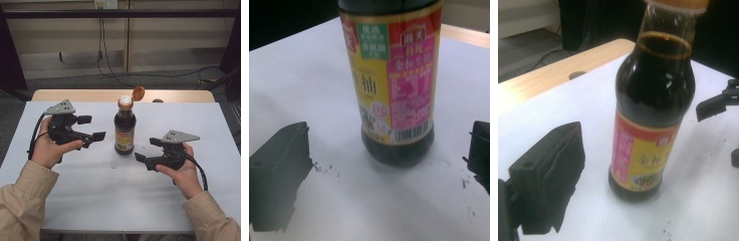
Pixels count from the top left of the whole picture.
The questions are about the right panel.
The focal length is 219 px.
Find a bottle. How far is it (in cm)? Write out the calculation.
Position in the image: (654, 100)
Endpoints: (615, 87), (692, 99)
Apparent size = √((692 - 615)² + (99 - 87)²) = 78 px
True size ≈ 5.9 cm
Distance from the camera = focal length · true size / apparent size = 219 · 5.9 / 78 = 16.6 cm
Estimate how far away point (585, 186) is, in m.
0.271
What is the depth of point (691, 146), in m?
0.349
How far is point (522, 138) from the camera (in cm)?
30.8
